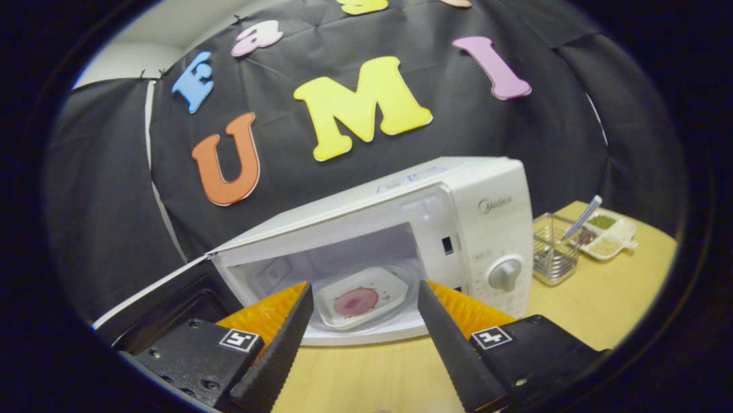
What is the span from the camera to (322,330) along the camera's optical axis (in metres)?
0.301

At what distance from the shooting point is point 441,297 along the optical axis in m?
0.120

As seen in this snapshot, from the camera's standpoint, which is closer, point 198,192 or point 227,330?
point 227,330

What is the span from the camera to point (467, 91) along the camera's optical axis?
0.487m

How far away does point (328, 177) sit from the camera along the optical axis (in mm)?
585

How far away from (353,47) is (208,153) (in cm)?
63.7

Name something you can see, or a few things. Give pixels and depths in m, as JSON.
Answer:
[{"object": "white plate", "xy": [361, 303], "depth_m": 0.340}, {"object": "microwave oven", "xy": [435, 223], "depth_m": 0.217}]

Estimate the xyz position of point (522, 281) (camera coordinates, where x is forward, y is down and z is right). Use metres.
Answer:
(0.191, 0.100, 0.184)

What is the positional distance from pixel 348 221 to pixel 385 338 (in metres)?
0.226

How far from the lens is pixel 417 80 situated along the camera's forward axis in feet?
1.640

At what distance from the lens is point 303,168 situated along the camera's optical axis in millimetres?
585

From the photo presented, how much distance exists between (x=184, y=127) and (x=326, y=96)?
62.1 centimetres

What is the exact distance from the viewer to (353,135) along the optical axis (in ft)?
1.817

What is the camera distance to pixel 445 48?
458 millimetres

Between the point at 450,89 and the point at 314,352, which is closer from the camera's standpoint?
the point at 314,352

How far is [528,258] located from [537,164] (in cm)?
53.8

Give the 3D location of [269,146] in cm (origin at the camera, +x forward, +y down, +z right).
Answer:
(57.8, -20.5, -29.1)

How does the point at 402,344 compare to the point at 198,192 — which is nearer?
the point at 402,344
